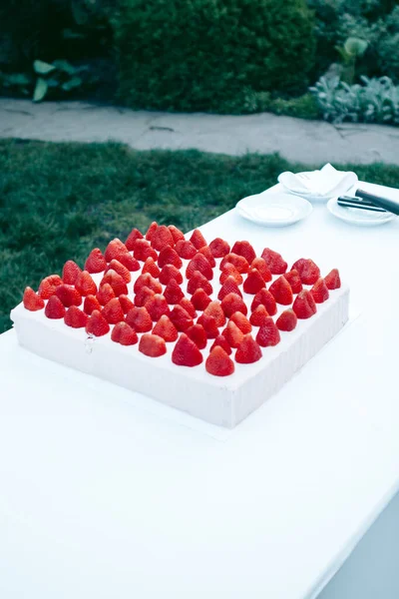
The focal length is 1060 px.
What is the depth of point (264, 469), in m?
1.535
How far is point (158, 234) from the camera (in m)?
1.951
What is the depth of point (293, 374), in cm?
169.7
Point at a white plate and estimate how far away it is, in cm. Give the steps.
Location: (315, 182)
Opposite edges: (282, 186), (356, 185)
Apparent size = √((356 − 282)² + (186 − 185)²) = 74 px
Physical size ≈ 16.1 cm
Distance = focal length × physical size ÷ apparent size = 1060 × 16.1 ÷ 74 = 230.6 cm
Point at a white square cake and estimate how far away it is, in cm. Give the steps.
Location: (214, 358)
Opposite edges: (11, 316), (343, 322)
Apparent size = √((343 − 11)² + (322 − 316)²) = 332 px
Physical size ≈ 53.2 cm
Distance = focal length × physical size ÷ apparent size = 1060 × 53.2 ÷ 332 = 169.9 cm
